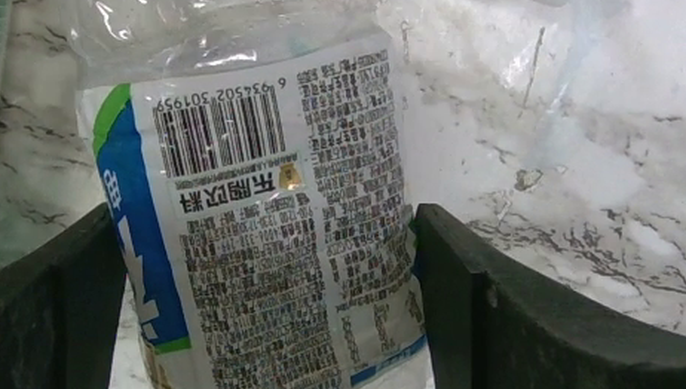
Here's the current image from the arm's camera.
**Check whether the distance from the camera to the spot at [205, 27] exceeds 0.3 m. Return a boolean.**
false

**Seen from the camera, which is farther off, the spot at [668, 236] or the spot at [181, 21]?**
spot at [668, 236]

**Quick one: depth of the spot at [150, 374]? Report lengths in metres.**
0.126

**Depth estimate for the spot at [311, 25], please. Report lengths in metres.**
0.118

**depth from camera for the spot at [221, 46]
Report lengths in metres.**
0.113

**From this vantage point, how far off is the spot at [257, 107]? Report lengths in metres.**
0.113

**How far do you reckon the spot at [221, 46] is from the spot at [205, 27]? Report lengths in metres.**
0.007

